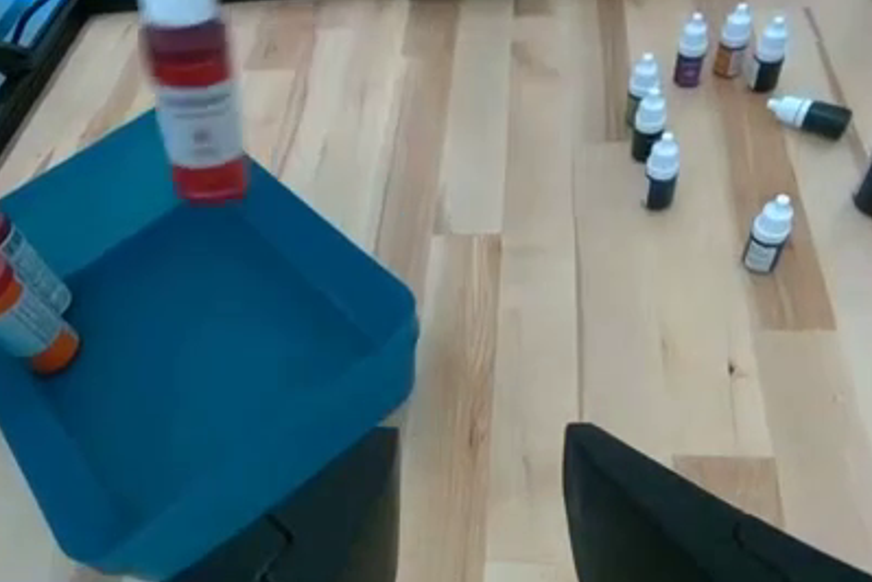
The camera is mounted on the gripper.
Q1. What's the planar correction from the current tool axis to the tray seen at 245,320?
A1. Left: 117 mm, down: 81 mm

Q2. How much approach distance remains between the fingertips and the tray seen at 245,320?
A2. 306 mm

